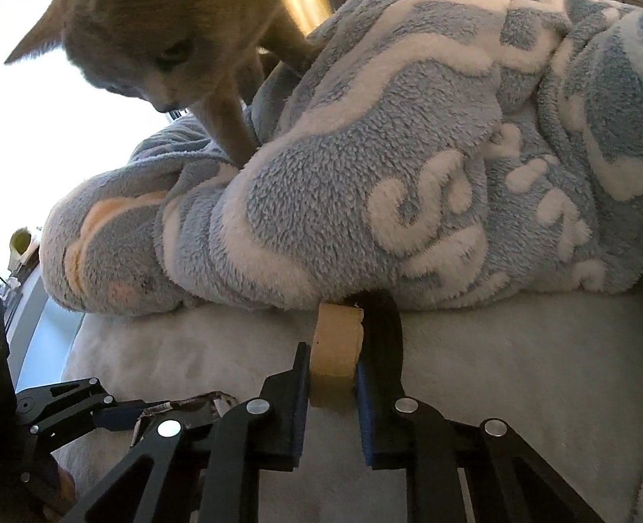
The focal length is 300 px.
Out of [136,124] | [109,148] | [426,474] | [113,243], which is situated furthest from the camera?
[136,124]

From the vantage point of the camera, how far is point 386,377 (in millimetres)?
93

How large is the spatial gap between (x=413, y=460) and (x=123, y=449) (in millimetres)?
183

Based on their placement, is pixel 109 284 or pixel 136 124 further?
pixel 136 124

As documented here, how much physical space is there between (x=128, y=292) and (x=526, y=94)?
11.31 inches

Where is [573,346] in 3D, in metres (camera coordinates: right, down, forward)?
(0.129, 0.042, 0.105)

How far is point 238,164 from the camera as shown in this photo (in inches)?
8.37

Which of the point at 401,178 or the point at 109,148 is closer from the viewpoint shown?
the point at 401,178

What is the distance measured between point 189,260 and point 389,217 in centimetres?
10.0

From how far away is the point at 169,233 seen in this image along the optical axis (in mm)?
153

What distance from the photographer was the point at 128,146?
1426 millimetres

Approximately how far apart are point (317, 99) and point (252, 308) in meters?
0.113

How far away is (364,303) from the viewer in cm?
12.9

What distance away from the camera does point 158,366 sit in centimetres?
17.3

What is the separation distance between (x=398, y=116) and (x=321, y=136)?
0.031m

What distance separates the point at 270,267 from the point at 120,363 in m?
0.163

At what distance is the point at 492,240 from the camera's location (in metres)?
0.115

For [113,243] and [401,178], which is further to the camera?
[113,243]

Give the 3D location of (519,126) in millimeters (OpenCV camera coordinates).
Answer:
(110, -77, 125)

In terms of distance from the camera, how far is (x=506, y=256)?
0.116m

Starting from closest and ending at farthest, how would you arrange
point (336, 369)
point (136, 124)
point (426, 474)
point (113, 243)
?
1. point (426, 474)
2. point (336, 369)
3. point (113, 243)
4. point (136, 124)

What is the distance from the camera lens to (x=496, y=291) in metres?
0.126

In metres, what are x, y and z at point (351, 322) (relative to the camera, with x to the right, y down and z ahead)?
(0.011, 0.023, 0.112)
